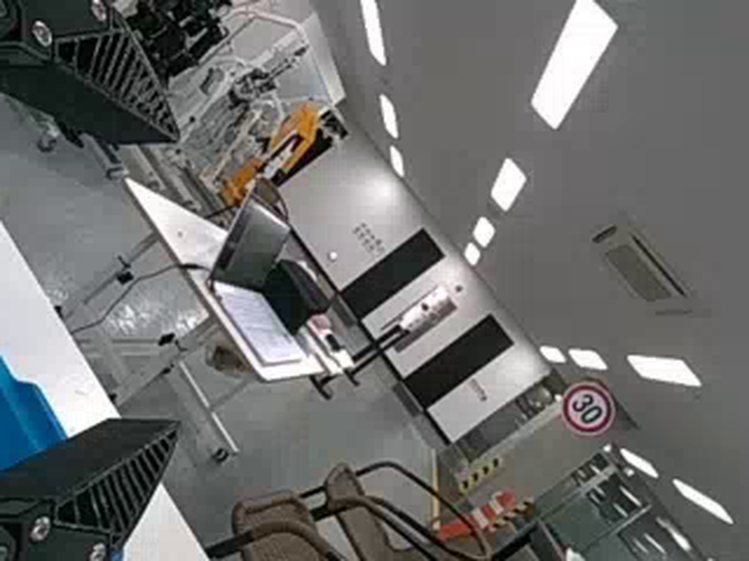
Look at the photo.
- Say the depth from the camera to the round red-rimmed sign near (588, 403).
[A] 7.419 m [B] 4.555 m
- B
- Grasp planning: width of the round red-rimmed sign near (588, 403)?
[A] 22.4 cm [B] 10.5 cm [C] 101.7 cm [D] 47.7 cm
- D
